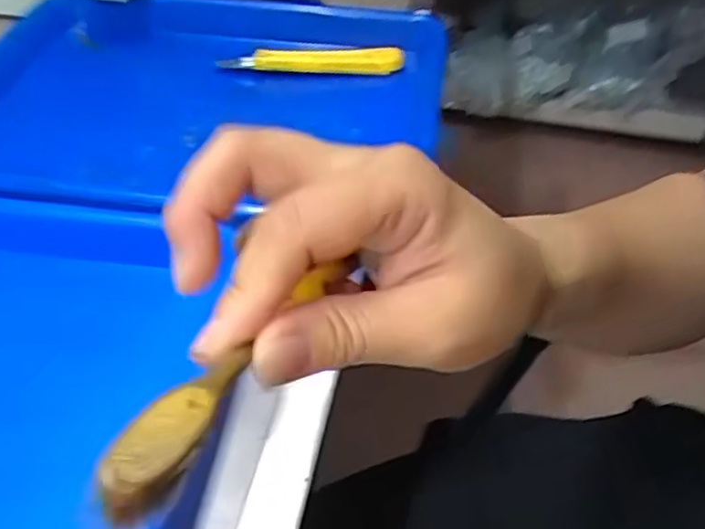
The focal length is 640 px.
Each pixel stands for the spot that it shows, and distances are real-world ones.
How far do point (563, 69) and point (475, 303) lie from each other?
148.6cm

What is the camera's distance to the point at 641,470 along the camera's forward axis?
0.35m

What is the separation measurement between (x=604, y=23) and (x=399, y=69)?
1275 millimetres

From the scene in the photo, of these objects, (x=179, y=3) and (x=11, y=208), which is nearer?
(x=11, y=208)

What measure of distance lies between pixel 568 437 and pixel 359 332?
25.4cm

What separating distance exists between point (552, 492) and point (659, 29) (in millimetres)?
1322

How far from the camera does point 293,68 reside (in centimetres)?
47.6

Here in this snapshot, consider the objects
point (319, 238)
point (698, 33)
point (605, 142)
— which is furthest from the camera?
point (605, 142)

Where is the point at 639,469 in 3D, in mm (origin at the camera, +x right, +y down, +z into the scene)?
(157, 112, 354)

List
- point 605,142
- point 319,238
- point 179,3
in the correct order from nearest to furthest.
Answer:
point 319,238, point 179,3, point 605,142

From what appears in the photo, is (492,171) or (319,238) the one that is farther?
(492,171)

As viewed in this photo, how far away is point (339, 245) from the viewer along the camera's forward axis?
16.2 centimetres

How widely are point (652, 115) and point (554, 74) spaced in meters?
0.24

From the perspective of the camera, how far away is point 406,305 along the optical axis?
17.3 centimetres

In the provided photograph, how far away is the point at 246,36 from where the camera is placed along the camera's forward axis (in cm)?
51.3

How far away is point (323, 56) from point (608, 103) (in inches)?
47.27

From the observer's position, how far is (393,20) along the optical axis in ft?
1.62

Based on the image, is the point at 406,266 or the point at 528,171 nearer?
the point at 406,266

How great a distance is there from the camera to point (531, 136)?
4.941 ft

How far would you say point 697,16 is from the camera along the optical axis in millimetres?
1358

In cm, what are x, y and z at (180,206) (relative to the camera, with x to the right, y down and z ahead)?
(-4.5, -1.5, 16.5)

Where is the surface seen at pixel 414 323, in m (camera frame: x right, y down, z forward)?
(0.017, 0.016, 0.172)

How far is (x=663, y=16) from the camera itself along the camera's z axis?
4.516 ft
